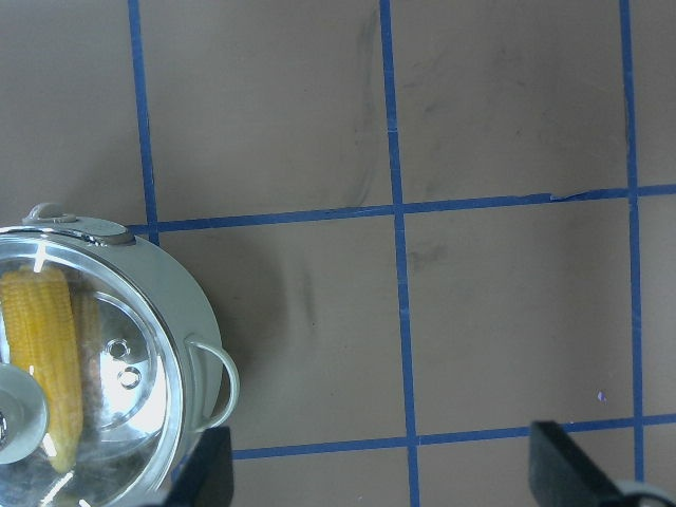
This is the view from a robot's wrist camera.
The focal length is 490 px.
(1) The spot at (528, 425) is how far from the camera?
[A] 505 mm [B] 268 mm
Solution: [A] 505 mm
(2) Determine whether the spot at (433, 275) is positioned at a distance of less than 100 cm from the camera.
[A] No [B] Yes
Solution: [B] Yes
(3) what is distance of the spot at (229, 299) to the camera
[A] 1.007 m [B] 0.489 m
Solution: [B] 0.489 m
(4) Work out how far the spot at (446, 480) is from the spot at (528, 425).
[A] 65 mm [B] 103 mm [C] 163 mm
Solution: [B] 103 mm
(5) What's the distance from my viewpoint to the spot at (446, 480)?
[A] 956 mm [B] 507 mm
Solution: [B] 507 mm
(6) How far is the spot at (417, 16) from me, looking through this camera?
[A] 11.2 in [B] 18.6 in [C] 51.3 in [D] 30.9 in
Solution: [B] 18.6 in
